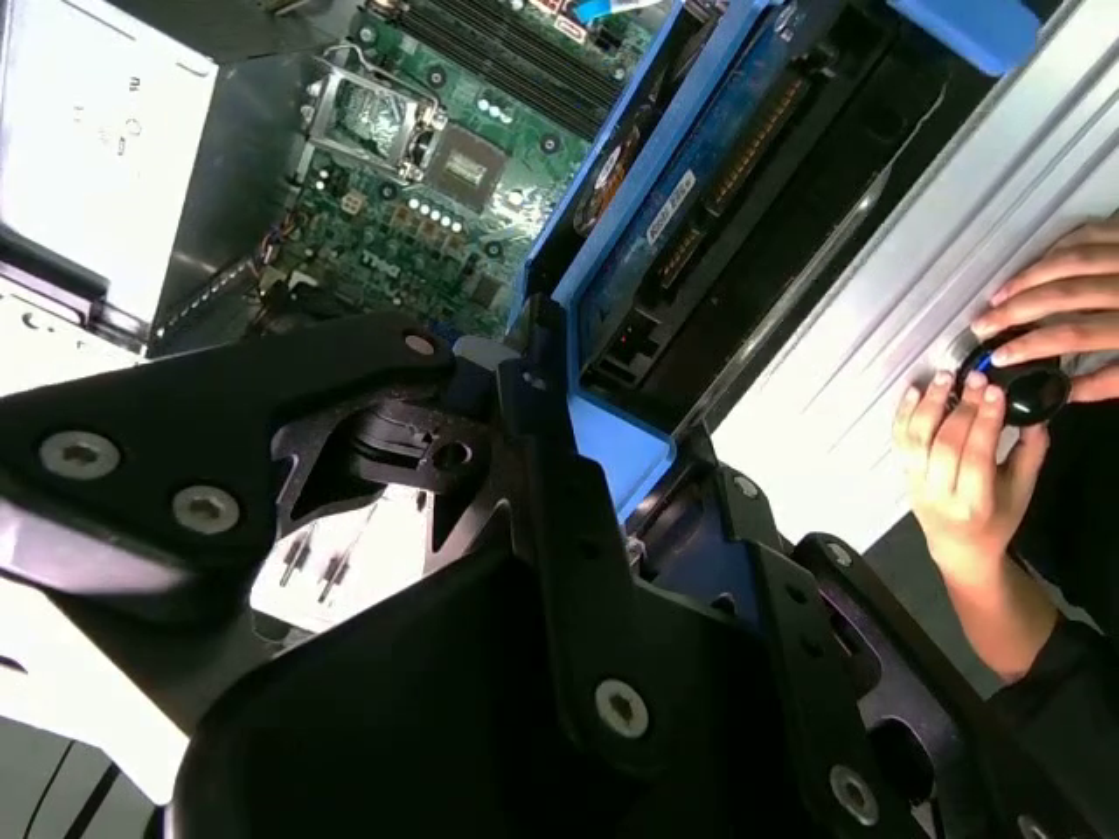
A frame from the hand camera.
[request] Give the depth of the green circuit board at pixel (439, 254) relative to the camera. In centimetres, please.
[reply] 45.0 cm
